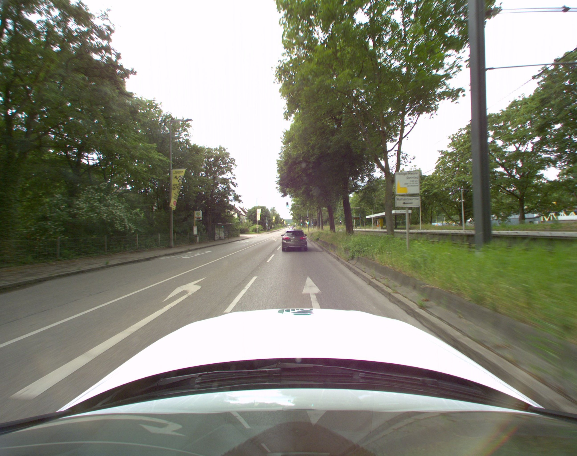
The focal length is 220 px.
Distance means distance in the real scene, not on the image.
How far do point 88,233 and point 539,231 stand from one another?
2626cm

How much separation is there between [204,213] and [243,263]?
23.8 metres

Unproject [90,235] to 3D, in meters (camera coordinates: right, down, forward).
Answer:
(-11.61, 0.48, 12.41)

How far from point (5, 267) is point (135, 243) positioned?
720cm

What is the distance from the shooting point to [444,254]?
454 centimetres

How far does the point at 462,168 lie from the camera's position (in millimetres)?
24049

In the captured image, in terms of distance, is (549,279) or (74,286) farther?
(74,286)

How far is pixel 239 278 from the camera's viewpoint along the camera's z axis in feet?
21.7

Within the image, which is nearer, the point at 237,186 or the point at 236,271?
the point at 236,271

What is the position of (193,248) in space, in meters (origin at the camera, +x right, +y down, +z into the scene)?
(-8.38, 1.84, 18.21)

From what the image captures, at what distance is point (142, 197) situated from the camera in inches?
987

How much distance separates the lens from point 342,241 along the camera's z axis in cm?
1344

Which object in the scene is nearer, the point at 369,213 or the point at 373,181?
the point at 373,181

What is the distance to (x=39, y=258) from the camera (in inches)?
394

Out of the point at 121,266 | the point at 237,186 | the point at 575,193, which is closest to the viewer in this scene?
the point at 121,266

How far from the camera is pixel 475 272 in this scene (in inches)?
128

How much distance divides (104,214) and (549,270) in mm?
15669

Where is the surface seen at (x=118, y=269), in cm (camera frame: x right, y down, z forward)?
(-744, 181, 925)

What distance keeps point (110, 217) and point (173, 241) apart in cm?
715

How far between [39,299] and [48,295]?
311 mm

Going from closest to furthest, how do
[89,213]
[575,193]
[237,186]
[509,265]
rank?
[509,265] → [89,213] → [575,193] → [237,186]

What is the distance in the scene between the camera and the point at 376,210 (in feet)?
166

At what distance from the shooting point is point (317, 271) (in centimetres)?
759
